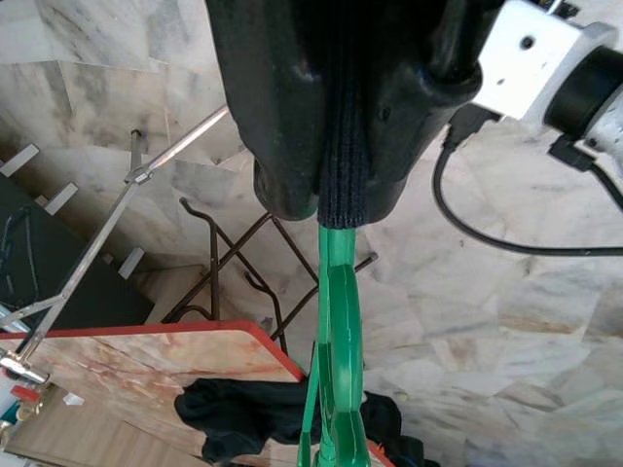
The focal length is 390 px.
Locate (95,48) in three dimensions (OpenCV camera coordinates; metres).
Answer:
(-0.597, -0.541, 1.070)

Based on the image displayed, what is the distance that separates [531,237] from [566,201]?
0.530 feet

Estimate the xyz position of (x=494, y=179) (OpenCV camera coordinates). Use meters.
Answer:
(0.519, -0.178, 1.094)

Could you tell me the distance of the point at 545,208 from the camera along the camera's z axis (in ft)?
3.657

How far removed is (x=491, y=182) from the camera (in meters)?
1.101

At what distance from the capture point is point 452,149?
0.252 metres

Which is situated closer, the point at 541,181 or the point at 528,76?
the point at 528,76

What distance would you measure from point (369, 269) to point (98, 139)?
1.075 metres

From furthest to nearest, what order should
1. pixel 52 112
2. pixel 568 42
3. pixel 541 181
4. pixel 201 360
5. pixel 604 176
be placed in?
pixel 52 112 → pixel 541 181 → pixel 201 360 → pixel 604 176 → pixel 568 42

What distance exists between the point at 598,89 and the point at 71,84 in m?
1.376

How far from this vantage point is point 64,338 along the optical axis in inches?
33.23

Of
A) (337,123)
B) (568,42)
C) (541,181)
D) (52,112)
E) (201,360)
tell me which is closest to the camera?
(337,123)

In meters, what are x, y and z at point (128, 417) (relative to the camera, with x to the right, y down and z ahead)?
(-0.613, 0.592, 1.303)

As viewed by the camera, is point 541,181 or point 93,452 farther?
point 93,452

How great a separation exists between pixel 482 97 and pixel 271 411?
2.461 feet

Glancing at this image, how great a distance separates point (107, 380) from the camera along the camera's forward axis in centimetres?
101.5

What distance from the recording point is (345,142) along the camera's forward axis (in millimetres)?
67

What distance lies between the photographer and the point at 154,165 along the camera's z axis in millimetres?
985

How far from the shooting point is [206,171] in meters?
1.312

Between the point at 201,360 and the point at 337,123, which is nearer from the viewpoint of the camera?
the point at 337,123

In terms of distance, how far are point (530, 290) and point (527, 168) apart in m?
0.523

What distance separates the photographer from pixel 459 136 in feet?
0.798

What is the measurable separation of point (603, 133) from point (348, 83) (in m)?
0.230
